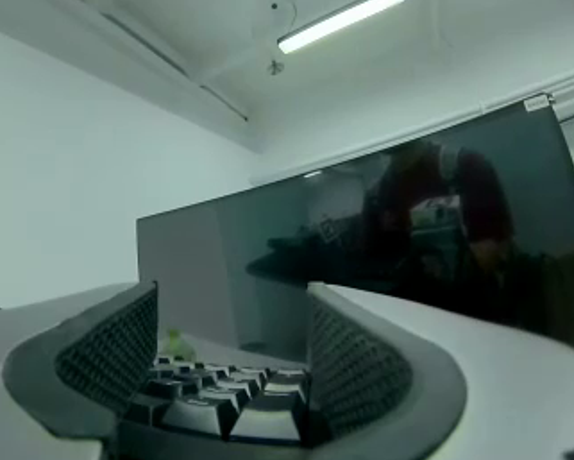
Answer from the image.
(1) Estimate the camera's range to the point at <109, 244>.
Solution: Depth: 1.56m.
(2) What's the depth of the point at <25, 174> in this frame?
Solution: Roughly 1.06m.
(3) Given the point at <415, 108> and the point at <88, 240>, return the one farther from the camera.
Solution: Looks like the point at <415, 108>.
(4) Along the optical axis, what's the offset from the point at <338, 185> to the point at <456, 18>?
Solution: The gap is 2.14m.
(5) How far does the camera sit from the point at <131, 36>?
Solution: Roughly 1.88m.
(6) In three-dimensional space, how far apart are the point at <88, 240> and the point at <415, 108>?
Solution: 3.39m or so.
